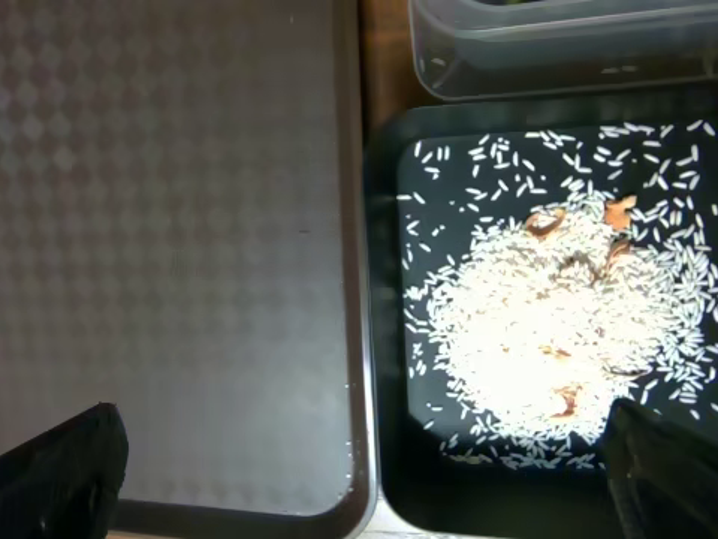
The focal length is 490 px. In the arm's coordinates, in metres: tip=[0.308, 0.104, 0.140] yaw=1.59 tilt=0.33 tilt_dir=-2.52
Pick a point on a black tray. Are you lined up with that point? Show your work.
Black tray: pixel (459, 499)
Where the gripper would land: (413, 290)
Error right in the picture ≈ 0.027 m
Error up in the picture ≈ -0.106 m
Picture right, in the arm's axes = (cos(yaw), sin(yaw)) = (cos(1.59), sin(1.59)) = (-0.019, 1.000)
Picture up, in the arm's axes = (-sin(yaw), cos(yaw)) = (-1.000, -0.019)
Move = error right × picture right + error up × picture up = 0.027 × (-0.019, 1.000) + (-0.106) × (-1.000, -0.019) = (0.105, 0.029) m
Target = tip + move = (0.308, 0.104) + (0.105, 0.029) = (0.413, 0.133) m
Distance to move = √(0.105² + 0.029²) = 0.109 m
Lined up (within 0.02 m)? 0.109 ≥ 0.02, so no
